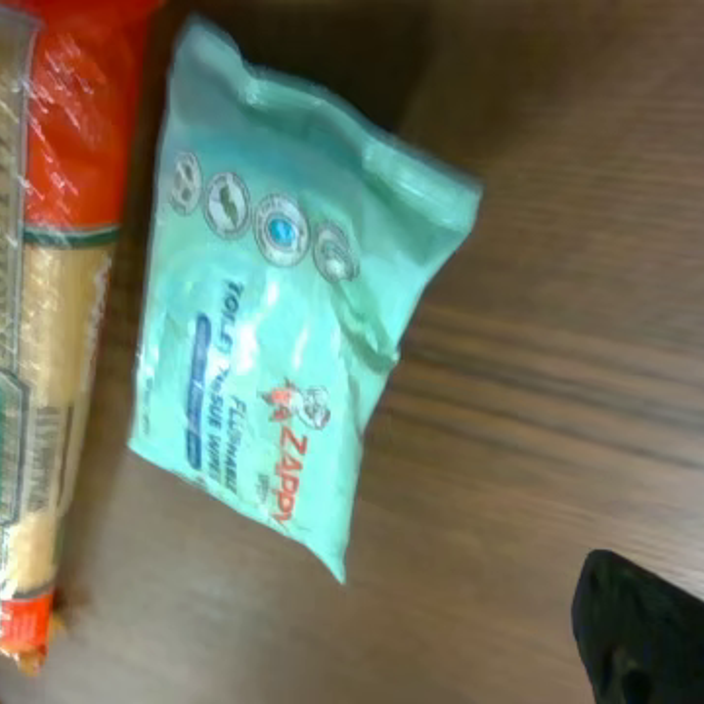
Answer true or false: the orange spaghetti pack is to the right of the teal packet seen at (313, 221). False.
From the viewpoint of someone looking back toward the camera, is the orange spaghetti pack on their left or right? Right.
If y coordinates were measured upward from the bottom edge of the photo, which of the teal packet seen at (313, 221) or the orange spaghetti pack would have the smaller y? The teal packet.
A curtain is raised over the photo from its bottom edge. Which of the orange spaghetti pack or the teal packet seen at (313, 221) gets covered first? The teal packet.
